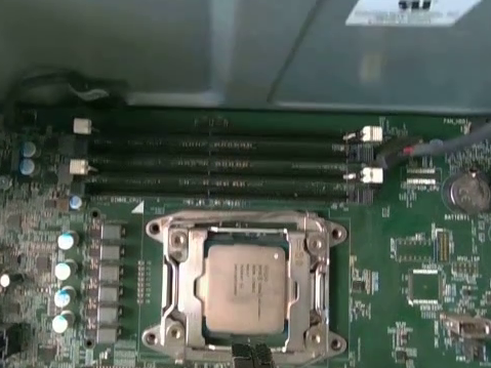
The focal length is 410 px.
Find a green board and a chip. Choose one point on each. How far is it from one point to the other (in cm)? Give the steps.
Green board: pixel (416, 260), depth ~ 20.7 cm
Chip: pixel (245, 281), depth ~ 20.0 cm
Offset across the image ~ 9.0 cm
Depth offset = 20.7 - 20.0 = 0.7 cm
Total distance = sqrt(offset across the image**2 + depth offset**2) = sqrt(9.0**2 + 0.7**2) = 9.0 cm
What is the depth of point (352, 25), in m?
0.119
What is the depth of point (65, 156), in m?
0.215
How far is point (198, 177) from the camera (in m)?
0.212
